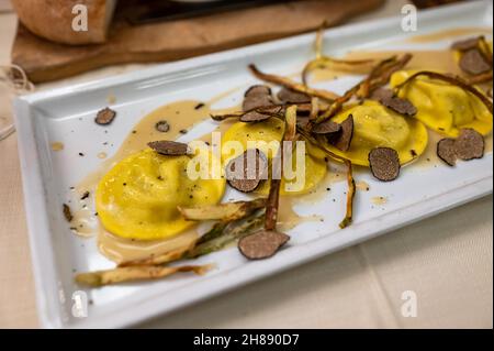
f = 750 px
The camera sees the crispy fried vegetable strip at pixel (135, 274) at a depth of thirty-four centimetres.
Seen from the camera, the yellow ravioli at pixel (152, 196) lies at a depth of thirty-seven centimetres.
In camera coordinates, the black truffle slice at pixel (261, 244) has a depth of thirty-five centimetres.
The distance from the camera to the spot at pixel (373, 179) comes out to forty centimetres.
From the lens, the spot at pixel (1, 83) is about forty-six centimetres away.
